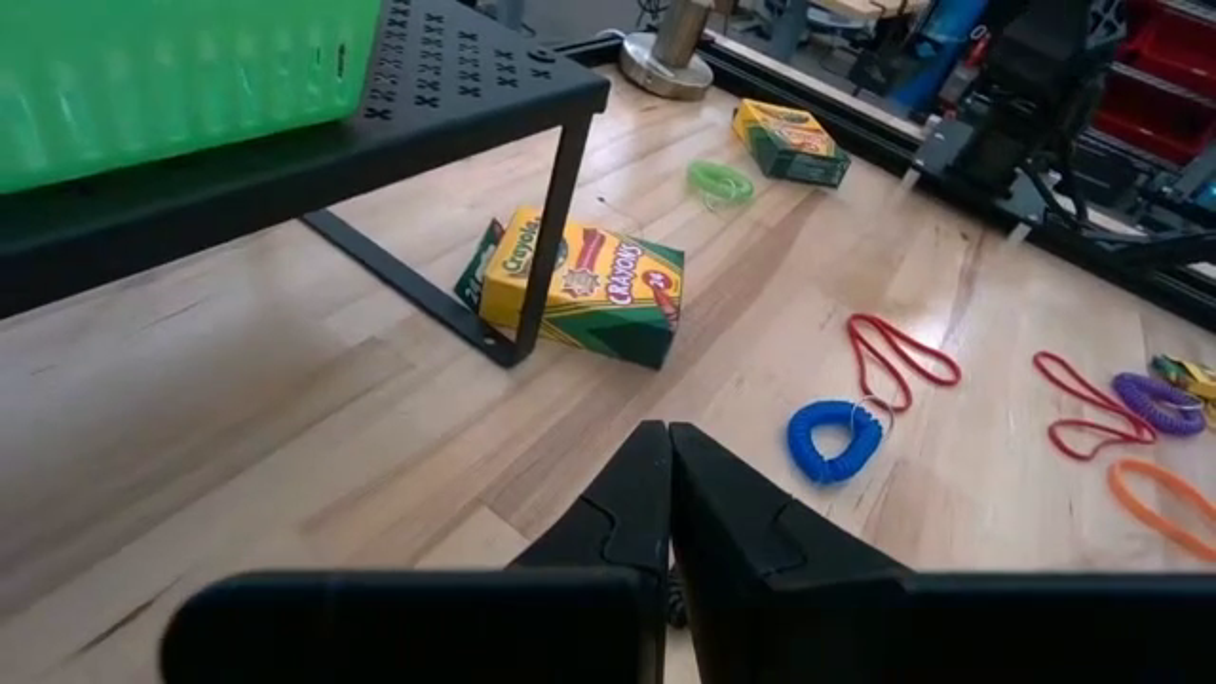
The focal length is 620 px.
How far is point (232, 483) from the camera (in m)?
0.216
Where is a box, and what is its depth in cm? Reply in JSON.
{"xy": [795, 151], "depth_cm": 50.7}
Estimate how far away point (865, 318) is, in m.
0.395
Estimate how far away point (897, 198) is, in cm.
55.7
